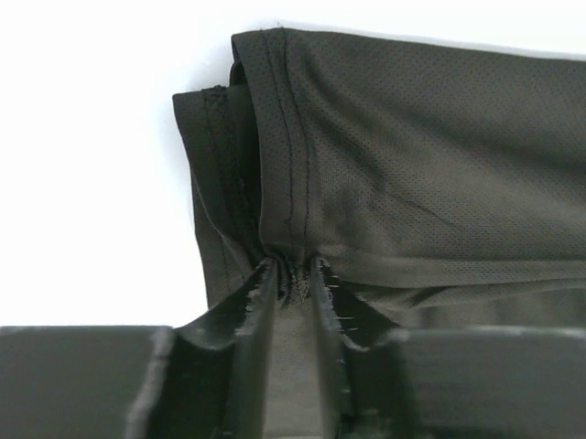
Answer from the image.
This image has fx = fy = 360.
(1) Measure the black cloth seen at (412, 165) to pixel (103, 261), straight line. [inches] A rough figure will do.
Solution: 5 inches
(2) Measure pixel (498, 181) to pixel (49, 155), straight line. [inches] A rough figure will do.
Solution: 7 inches
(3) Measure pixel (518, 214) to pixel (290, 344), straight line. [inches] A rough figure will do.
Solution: 5 inches
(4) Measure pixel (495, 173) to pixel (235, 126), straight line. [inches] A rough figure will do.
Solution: 4 inches
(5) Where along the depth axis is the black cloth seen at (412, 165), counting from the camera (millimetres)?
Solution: 122 millimetres
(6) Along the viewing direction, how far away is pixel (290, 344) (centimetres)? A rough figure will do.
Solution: 17 centimetres
